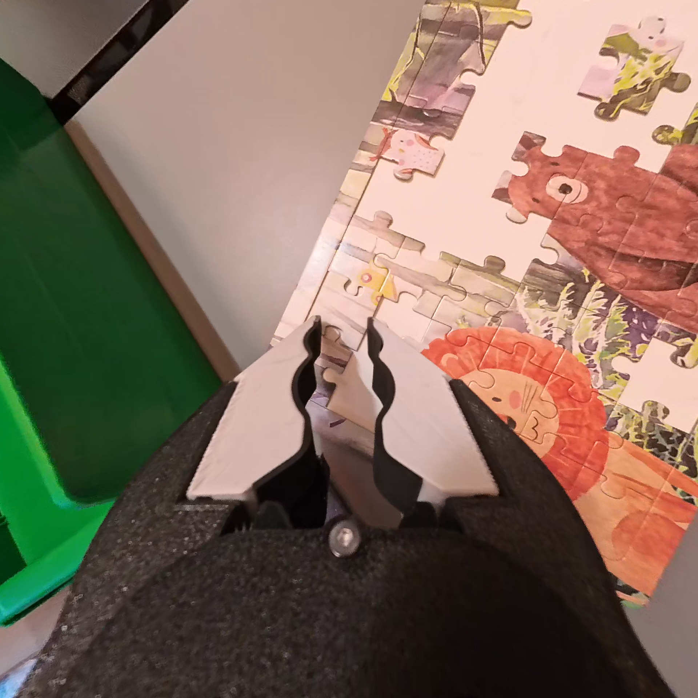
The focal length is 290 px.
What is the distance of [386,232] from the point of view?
0.158 meters

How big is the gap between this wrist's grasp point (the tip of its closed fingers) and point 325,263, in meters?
0.037

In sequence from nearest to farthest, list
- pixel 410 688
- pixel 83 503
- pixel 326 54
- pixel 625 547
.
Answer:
pixel 410 688, pixel 83 503, pixel 625 547, pixel 326 54

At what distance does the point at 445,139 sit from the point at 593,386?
14.4cm

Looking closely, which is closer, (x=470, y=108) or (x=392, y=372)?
(x=392, y=372)

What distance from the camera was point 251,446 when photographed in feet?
0.237

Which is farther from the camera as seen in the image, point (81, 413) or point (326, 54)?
point (326, 54)

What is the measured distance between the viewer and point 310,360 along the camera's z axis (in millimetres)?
102

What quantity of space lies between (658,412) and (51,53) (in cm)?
41.7

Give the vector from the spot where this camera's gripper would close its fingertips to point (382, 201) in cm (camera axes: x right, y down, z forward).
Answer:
(1.8, -6.5, 0.6)

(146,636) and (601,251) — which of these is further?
(601,251)

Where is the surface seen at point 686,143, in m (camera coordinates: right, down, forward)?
(0.154, -0.094, 0.133)

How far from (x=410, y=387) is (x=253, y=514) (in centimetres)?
5.4

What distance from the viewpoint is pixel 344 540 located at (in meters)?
0.053

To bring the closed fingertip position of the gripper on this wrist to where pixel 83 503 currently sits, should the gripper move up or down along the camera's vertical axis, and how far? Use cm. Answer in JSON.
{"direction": "down", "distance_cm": 5.2}

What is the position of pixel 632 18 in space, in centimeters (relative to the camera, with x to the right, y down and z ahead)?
(13.4, -15.6, 13.8)

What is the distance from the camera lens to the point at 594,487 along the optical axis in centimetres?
13.9

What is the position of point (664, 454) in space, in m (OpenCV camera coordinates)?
(0.144, 0.048, 0.134)

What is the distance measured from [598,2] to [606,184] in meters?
0.089

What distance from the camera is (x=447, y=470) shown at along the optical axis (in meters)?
0.067

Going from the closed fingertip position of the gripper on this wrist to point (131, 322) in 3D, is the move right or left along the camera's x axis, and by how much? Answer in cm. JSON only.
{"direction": "left", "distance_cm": 9.8}

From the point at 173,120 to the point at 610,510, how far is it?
321 millimetres

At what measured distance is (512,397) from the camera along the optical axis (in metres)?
0.146

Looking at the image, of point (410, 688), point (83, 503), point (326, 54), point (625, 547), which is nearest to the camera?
point (410, 688)

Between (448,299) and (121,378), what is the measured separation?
0.480ft

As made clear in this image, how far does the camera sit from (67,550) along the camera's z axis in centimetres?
13.0

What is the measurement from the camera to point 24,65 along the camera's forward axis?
0.201 meters
